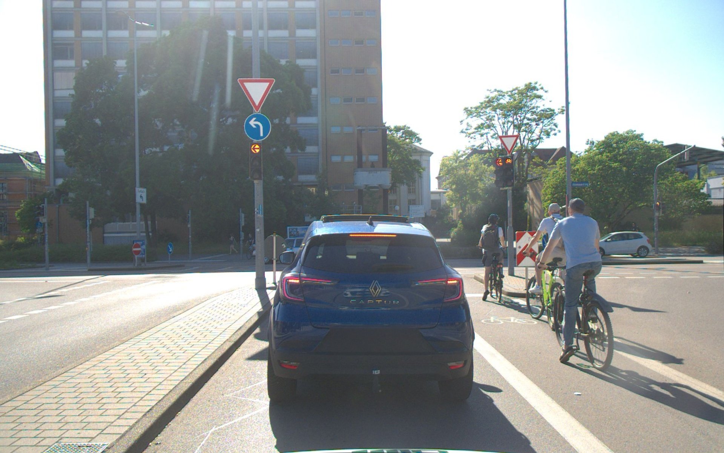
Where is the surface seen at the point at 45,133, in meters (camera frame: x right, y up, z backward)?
(-40.99, 10.79, -77.48)

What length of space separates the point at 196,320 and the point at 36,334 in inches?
95.3

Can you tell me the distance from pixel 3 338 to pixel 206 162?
42715 mm

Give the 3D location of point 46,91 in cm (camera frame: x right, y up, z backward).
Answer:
(-4090, 1586, -7756)

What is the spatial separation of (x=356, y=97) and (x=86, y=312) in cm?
7028

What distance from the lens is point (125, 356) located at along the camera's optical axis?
21.8ft

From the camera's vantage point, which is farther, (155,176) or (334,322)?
(155,176)

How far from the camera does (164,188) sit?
158ft

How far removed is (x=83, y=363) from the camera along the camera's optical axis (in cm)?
623

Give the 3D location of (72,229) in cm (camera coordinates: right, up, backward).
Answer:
(-3198, -70, -6594)

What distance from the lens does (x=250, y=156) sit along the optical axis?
180 feet

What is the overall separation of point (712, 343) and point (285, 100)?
161 feet

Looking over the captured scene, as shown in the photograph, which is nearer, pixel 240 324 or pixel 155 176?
pixel 240 324

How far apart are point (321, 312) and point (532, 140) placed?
64.6m

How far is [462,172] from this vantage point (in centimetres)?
7961

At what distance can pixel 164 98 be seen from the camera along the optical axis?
50.7 m

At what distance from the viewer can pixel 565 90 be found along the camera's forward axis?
2570 centimetres

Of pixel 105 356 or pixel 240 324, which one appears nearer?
pixel 105 356

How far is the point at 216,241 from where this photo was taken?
185 ft

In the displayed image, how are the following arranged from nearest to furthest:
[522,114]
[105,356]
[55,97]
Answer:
[105,356] → [522,114] → [55,97]

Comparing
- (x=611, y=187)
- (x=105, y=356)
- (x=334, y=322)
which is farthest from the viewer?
(x=611, y=187)

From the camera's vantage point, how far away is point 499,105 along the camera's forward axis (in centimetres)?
6941

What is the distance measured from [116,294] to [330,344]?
466 inches
